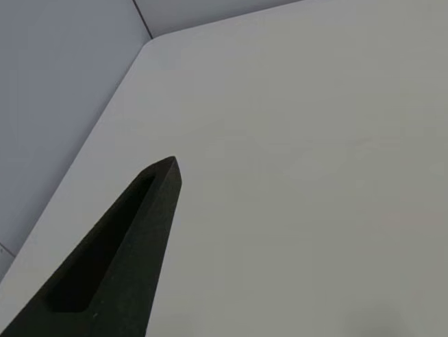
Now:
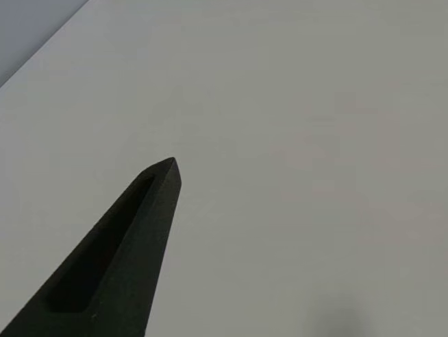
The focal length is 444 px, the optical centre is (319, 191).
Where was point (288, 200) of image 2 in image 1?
[340, 232]
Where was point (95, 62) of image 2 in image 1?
[150, 118]
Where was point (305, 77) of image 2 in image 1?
[343, 99]
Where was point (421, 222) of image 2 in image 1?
out of view
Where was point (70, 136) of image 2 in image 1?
hidden
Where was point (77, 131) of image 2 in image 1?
hidden
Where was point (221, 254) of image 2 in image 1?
[284, 296]
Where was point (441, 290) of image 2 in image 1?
out of view
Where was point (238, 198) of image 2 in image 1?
[293, 237]
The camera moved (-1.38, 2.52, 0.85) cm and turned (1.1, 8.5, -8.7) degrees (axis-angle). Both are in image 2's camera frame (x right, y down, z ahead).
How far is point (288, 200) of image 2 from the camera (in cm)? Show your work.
In image 1: (340, 232)
Lens distortion: small
Without the rotation = (340, 232) rotated by (-1.1, -8.5, 8.7) degrees = (267, 239)
Parallax in y = 239 - 200 = 39 px
Pixels from centre = 239 - 191 = 48 px
Depth = (focal length · move down - pixels from centre · move ahead) / parallax = (444 · 2.52 - 48 · 0.85) / 39 = (1118.88 - 40.8) / 39 = 1078.08 / 39 = 27.6 cm
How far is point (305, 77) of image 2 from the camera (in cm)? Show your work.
In image 1: (343, 99)
Lens distortion: small
Without the rotation = (343, 99) rotated by (-1.1, -8.5, 8.7) degrees = (290, 107)
Parallax in y = 107 - 77 = 30 px
Pixels from centre = 107 - 191 = -84 px
Depth = (focal length · move down - pixels from centre · move ahead) / parallax = (444 · 2.52 - (-84) · 0.85) / 30 = (1118.88 - (-71.4)) / 30 = 1190.28 / 30 = 39.7 cm
